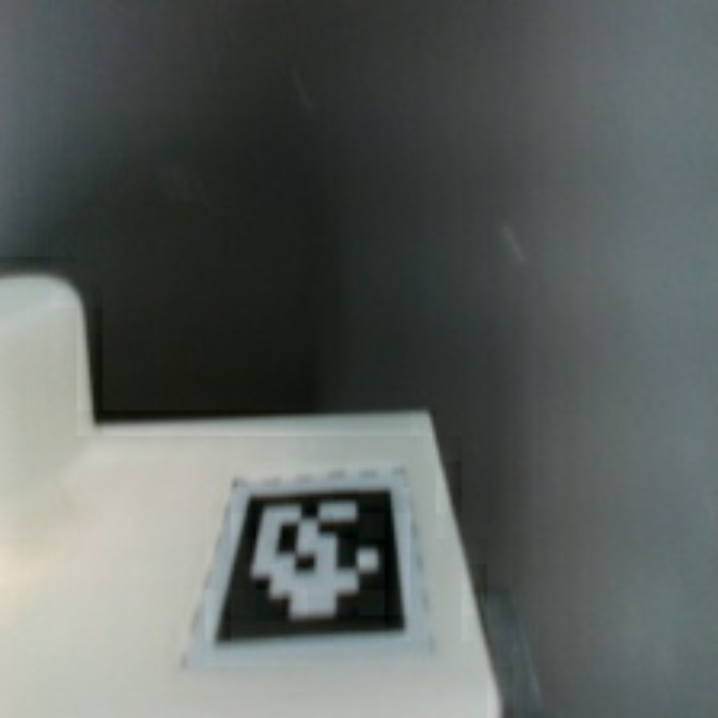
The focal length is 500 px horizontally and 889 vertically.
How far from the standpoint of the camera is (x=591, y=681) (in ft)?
0.418

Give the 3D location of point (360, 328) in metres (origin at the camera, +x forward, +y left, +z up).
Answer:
(0.110, 0.001, 0.003)

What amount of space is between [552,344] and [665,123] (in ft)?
0.113

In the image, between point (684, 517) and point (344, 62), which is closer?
point (344, 62)

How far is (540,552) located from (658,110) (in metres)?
0.061

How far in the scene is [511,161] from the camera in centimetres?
10.6

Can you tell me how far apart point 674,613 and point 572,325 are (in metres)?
0.052

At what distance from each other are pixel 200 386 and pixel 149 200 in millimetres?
24

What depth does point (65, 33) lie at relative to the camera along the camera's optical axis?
97 mm

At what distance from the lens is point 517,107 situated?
0.105 metres

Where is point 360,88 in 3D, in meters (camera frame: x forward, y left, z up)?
(0.102, 0.001, 0.030)

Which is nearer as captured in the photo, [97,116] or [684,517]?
[97,116]

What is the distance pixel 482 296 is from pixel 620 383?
0.114 feet

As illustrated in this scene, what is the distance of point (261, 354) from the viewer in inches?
4.29

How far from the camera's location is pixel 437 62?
0.335ft

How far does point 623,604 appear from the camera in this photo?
0.125 meters

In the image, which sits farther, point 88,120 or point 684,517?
point 684,517

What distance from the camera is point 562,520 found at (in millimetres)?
120

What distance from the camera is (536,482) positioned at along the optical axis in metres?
0.118

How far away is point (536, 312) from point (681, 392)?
1.45 inches

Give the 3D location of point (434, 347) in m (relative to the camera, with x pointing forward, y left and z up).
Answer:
(0.111, -0.015, 0.001)
